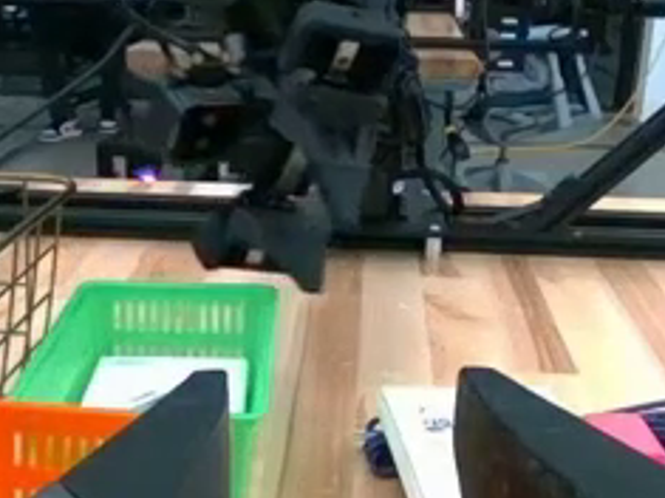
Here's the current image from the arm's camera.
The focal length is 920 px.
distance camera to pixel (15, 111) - 457 cm.
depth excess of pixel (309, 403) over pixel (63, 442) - 14 cm.
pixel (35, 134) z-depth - 444 cm.
